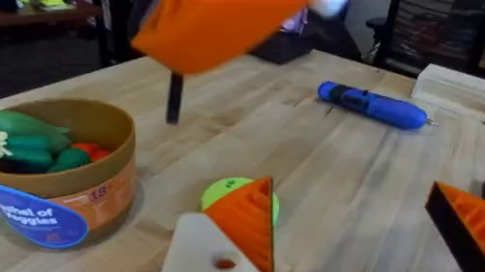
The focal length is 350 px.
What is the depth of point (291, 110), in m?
0.657
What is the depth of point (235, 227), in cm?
12.4
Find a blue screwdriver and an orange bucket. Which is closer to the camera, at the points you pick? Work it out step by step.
Blue screwdriver: at (372, 104), depth ≈ 65.8 cm
Orange bucket: at (61, 183), depth ≈ 28.0 cm
Compare the depths: 28.0 < 65.8
Closer to the camera: orange bucket
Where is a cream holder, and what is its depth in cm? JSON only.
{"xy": [456, 97], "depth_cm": 76.1}
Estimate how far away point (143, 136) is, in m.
0.520
